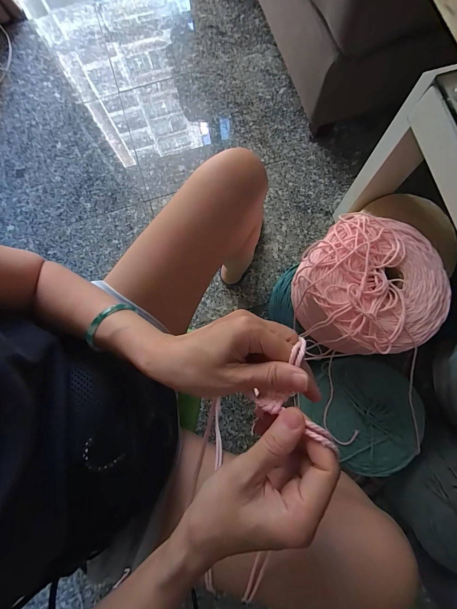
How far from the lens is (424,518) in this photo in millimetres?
527

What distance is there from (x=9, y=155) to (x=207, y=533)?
110.9 cm

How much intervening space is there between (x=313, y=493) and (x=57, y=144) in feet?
3.54

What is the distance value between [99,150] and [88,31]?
0.42m

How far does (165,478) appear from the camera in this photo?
13.94 inches

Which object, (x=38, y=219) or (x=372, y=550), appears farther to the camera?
(x=38, y=219)

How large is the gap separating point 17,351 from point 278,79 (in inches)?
40.65

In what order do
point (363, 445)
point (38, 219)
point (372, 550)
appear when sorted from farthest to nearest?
point (38, 219) > point (363, 445) > point (372, 550)

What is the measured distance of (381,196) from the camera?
2.122 ft

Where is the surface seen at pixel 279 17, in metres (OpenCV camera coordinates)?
(0.144, -0.804, 0.756)

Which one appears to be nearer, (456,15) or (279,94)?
(456,15)

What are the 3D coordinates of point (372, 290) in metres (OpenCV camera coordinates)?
(0.223, -0.022, 0.433)

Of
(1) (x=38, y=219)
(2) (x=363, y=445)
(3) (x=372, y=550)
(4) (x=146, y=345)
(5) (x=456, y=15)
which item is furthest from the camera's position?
(1) (x=38, y=219)

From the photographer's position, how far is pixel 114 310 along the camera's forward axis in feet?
0.90

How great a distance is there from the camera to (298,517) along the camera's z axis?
0.585ft

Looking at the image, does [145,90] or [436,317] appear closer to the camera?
[436,317]

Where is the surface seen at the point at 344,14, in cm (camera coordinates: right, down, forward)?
(21.4, -53.6, 49.5)

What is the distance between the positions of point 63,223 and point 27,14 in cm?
78.8

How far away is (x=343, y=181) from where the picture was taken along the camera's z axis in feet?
2.64

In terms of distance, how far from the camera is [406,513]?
0.54 meters

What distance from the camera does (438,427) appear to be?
63.9 centimetres

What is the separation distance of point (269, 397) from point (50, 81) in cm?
118.2

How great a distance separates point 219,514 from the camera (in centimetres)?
18.8
